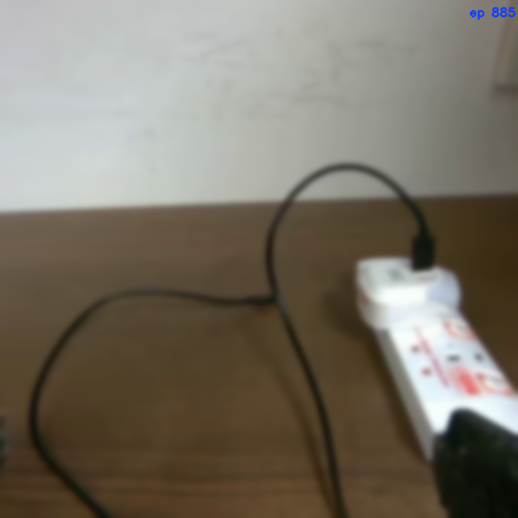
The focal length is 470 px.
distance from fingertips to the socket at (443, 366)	261 mm
